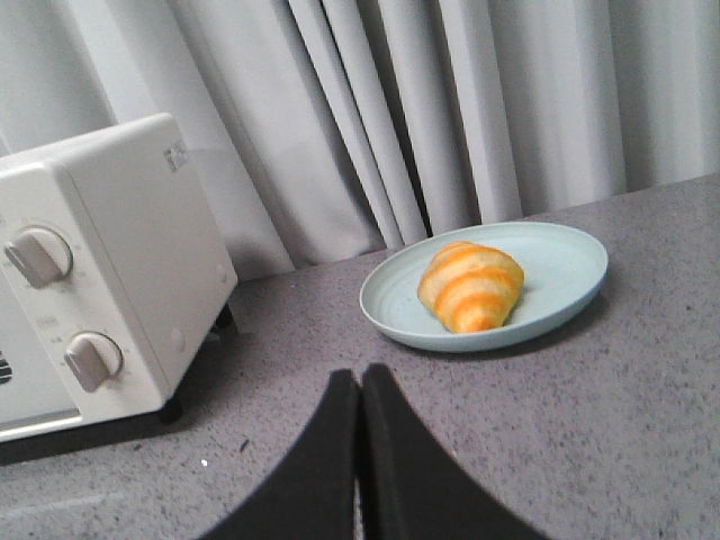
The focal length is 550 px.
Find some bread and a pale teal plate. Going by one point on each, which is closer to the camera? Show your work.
Bread: at (470, 284), depth: about 41.4 cm
Pale teal plate: at (564, 261), depth: about 47.3 cm
Depths: 41.4 < 47.3
Closer: bread
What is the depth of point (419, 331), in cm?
43.7
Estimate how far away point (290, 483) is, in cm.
7.3
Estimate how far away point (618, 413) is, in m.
0.310
